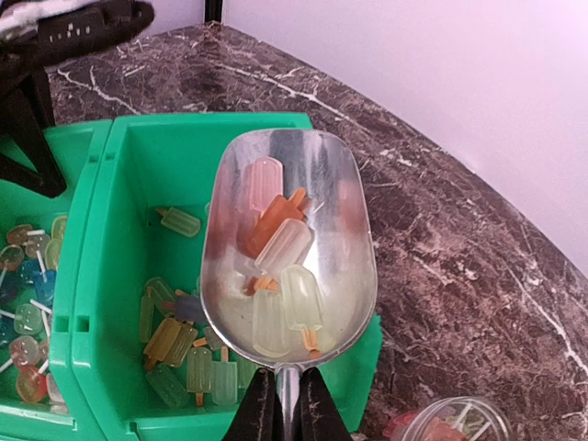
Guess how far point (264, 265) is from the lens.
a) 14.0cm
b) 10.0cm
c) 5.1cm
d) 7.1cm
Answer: b
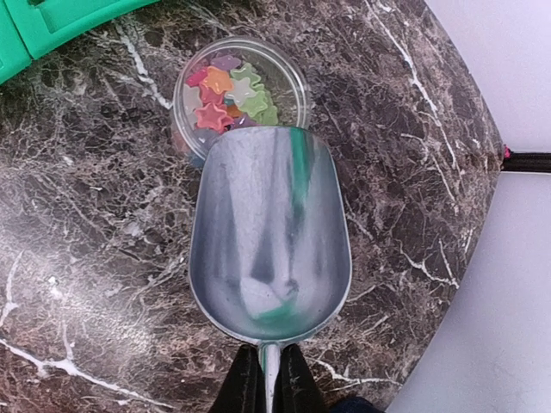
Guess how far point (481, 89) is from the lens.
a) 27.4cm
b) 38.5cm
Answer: b
